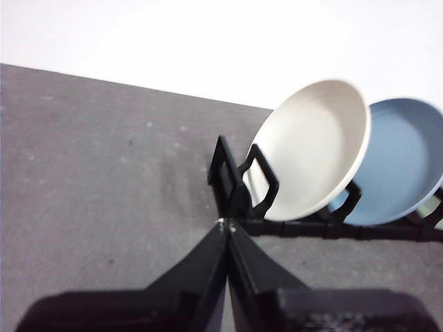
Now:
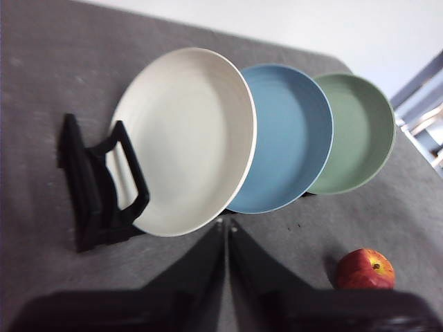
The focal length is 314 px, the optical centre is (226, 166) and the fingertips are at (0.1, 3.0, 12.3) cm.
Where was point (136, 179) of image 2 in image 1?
[268, 177]
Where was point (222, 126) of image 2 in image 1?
[340, 138]
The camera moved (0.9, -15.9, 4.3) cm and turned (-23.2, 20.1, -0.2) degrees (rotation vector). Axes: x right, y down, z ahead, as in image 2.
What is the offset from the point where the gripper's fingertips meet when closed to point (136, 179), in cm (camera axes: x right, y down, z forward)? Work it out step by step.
Match in image 1: (268, 177)
Lens distortion: small
Corrected for the turn = (268, 177) rotated by (23.2, -20.1, 0.2) degrees = (154, 42)
Shift in y = 42 - 179 = -137 px
Pixels from centre = 42 - 166 = -124 px
Depth = (focal length * move down - pixels from centre * move ahead) / shift = (314 * (-15.9) - (-124) * 4.3) / (-137) = (-4992.6 - (-533.2)) / (-137) = -4459.4 / (-137) = 32.6 cm
Right of the camera = (x - centre x) * depth / focal length = (136 - 226) * 32.6 / 314 = -9.3 cm
Down from the camera = (y - centre y) * depth / focal length = (179 - 166) * 32.6 / 314 = 1.3 cm
From the fingertips = (right, down, depth) - fingertips = (-9.3, 1.3, 32.6) - (0.1, 3.0, 12.3) = (-9.4, -1.7, 20.3) cm
Is that point where the fingertips would close? no
